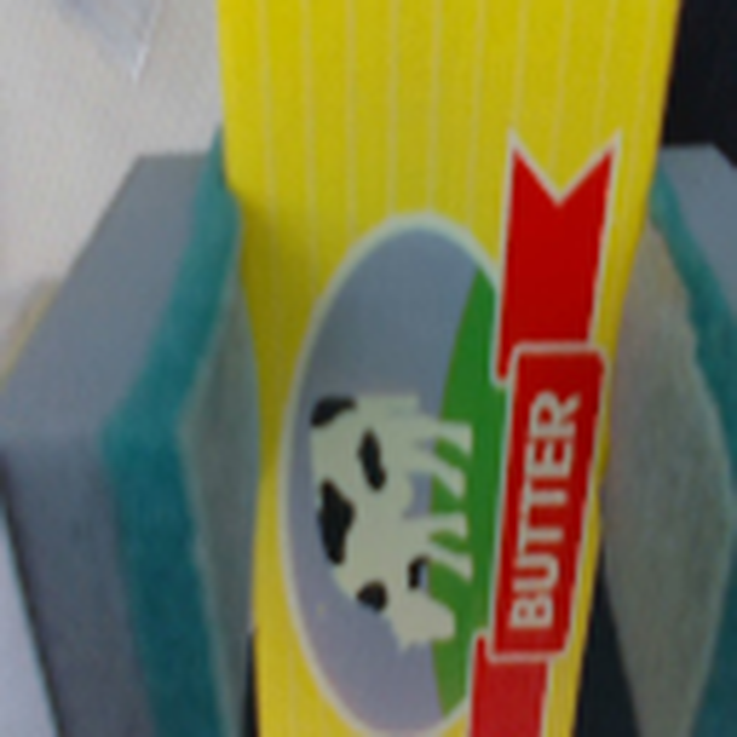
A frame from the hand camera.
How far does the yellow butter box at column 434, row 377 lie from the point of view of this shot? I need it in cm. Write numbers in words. Seven centimetres.
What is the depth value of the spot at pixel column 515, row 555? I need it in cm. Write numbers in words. Eight centimetres.
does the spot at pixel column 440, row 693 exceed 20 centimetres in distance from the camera No.
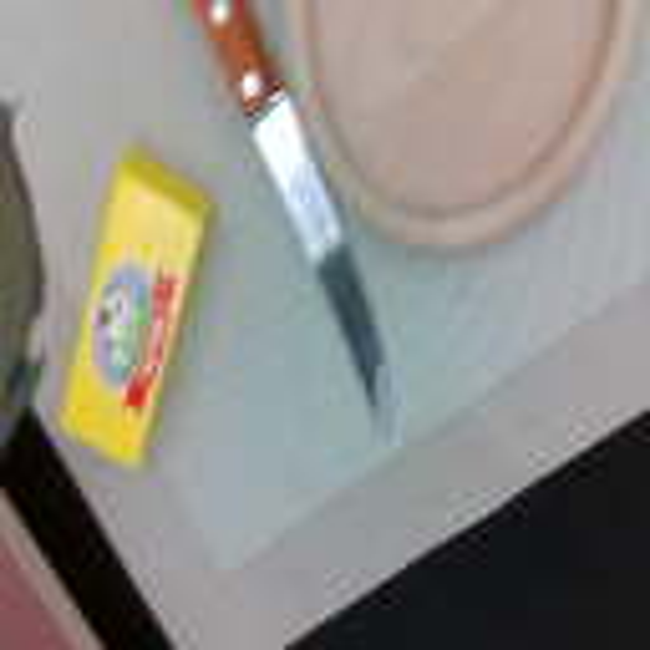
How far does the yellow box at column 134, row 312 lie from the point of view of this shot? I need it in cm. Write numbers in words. Twenty-five centimetres.
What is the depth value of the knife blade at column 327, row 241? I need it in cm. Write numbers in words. Twenty-five centimetres.
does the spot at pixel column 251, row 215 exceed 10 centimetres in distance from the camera Yes.
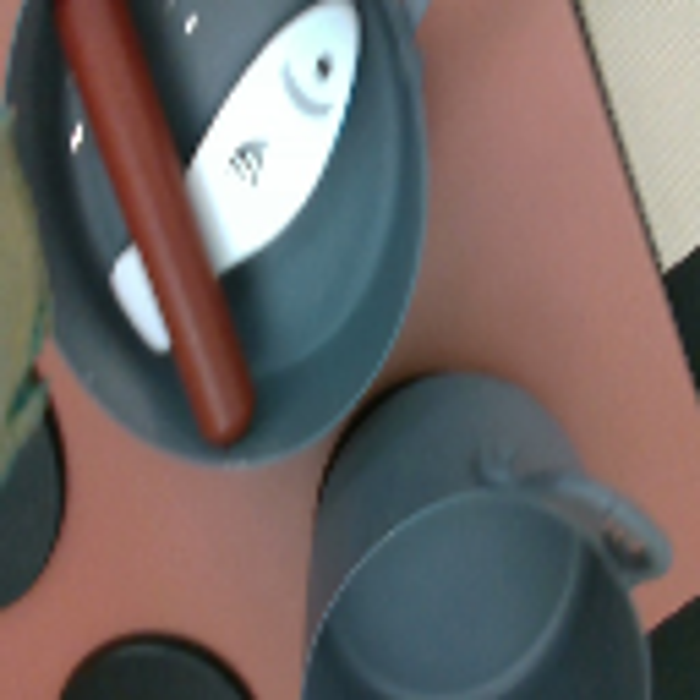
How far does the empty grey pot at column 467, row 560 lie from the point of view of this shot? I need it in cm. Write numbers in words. Thirty centimetres.
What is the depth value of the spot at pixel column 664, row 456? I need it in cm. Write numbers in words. Twenty-eight centimetres.
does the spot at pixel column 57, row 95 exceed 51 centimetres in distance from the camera No.
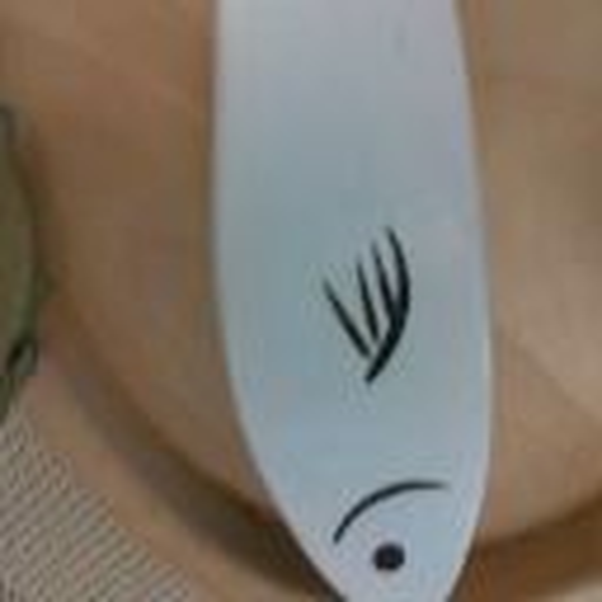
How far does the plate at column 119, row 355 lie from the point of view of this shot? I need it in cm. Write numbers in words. Nine centimetres.
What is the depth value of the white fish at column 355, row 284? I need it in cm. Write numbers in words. Seven centimetres.
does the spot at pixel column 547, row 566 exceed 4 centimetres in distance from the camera Yes.
